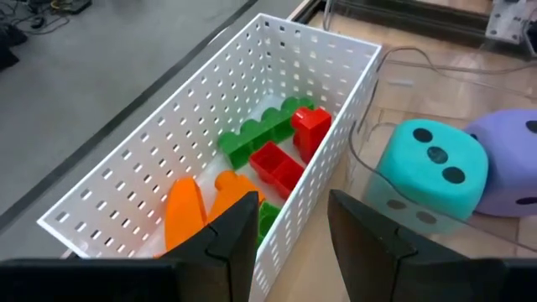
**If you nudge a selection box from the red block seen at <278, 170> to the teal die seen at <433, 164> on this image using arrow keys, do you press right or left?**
Right

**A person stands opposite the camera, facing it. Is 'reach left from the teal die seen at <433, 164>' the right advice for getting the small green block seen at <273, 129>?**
No

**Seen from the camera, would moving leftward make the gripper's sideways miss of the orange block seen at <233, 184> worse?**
No

